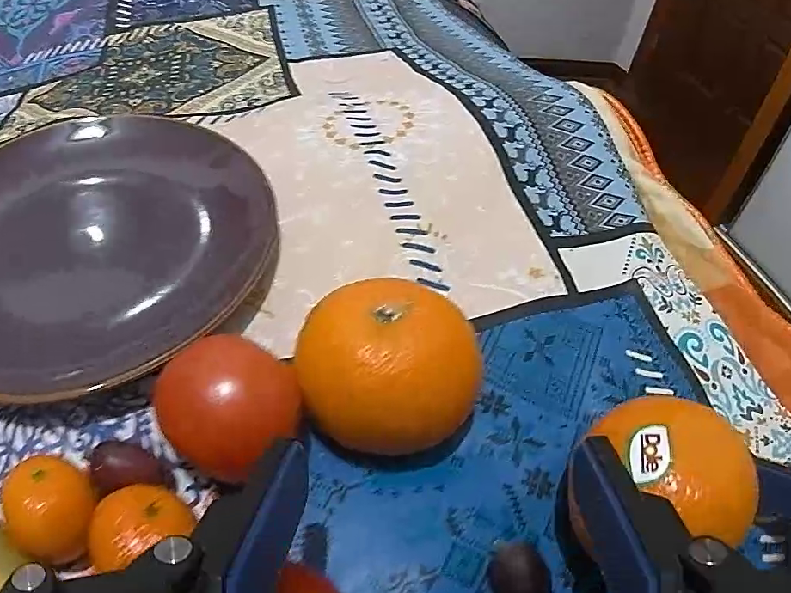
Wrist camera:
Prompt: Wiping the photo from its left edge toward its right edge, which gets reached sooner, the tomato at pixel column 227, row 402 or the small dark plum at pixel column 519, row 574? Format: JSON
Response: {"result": "the tomato"}

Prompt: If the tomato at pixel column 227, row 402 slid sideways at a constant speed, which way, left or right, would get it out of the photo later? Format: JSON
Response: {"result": "right"}

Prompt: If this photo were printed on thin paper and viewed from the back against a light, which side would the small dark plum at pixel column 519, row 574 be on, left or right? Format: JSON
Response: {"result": "left"}

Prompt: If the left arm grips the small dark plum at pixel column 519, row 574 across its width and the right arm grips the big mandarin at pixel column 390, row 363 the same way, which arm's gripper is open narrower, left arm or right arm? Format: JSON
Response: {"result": "left arm"}

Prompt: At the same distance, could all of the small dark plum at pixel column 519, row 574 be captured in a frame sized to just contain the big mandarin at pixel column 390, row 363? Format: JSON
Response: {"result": "yes"}

